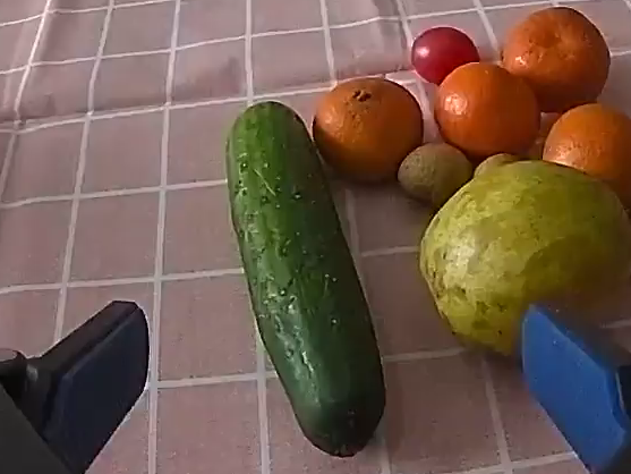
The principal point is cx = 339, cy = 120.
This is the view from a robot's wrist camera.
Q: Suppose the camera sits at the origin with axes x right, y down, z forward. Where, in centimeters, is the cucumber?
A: [-1.0, 5.2, 26.8]
